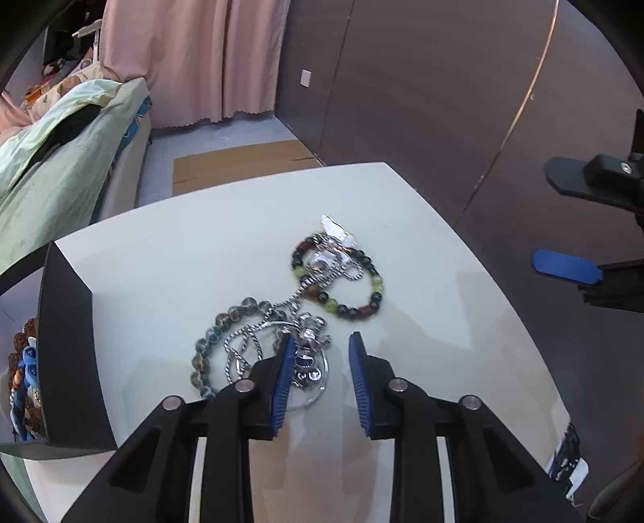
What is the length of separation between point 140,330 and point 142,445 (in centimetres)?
9.9

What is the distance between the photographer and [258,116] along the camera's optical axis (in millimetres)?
1407

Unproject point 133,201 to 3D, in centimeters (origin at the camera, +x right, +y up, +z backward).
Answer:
(-63.6, 25.0, -62.9)

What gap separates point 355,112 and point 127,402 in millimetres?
975

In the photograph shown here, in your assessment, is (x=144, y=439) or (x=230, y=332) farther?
(x=230, y=332)

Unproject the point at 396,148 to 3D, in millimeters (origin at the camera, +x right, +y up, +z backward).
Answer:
(230, 394, -669)

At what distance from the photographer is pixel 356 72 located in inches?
26.10

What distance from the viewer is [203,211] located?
0.185m

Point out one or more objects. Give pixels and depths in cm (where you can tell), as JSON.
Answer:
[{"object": "black box", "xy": [68, 345]}, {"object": "pink curtain", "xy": [193, 56]}, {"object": "white table", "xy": [169, 265], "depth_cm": 15.1}, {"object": "grey glass-bead bracelet", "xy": [219, 342]}, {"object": "silver charm", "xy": [307, 354], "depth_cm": 13.1}, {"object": "printed card", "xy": [577, 473]}]

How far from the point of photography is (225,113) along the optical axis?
118.9cm

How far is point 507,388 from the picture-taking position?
5.24 inches

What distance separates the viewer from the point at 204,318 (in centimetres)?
13.5

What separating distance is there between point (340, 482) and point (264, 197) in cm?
21.7

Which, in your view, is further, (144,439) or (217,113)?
(217,113)

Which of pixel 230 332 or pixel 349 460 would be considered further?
pixel 230 332

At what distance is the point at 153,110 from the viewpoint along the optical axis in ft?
3.048

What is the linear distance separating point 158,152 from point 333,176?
4.353ft

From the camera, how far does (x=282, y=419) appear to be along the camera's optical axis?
0.246ft
